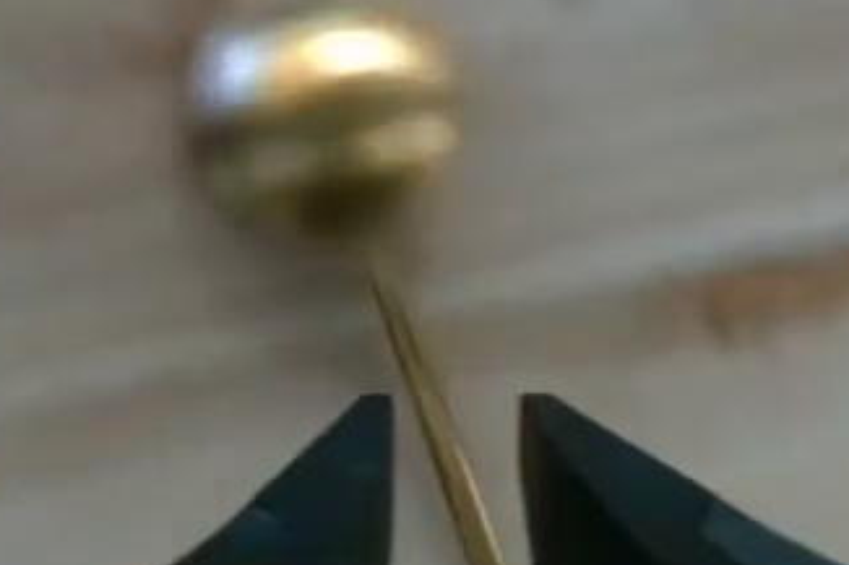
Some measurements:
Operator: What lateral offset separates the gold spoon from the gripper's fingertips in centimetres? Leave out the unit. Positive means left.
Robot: 1.9
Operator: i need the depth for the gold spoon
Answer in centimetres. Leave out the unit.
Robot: 11.7
